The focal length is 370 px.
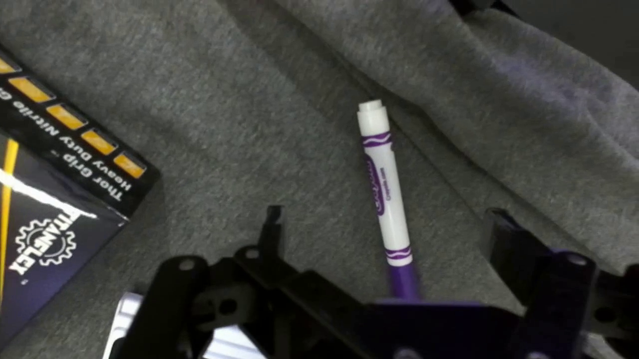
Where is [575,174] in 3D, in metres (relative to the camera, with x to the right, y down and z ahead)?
(0.136, -0.004, 0.195)

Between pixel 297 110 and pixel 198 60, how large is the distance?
0.185ft

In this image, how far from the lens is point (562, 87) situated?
18.6 centimetres

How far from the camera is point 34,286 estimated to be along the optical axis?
159mm

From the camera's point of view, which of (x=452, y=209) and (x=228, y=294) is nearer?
(x=228, y=294)

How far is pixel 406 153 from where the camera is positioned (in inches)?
8.12

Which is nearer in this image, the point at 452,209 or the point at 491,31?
the point at 491,31

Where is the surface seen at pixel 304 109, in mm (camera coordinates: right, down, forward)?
(-8, -39, 197)

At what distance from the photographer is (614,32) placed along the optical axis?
0.201 meters

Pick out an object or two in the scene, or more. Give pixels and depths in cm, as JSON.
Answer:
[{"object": "purple marker", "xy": [390, 204], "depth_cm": 20.3}, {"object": "grey cloth", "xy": [224, 124], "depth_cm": 19.7}]

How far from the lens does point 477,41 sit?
0.164 m

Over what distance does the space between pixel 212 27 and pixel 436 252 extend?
177 millimetres

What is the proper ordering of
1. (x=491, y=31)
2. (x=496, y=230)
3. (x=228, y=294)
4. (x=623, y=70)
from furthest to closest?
(x=623, y=70) → (x=491, y=31) → (x=496, y=230) → (x=228, y=294)

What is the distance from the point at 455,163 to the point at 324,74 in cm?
8.8

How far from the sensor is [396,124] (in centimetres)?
20.2

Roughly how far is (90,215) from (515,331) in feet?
0.511

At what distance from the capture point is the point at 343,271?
220 millimetres

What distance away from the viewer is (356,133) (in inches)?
7.94
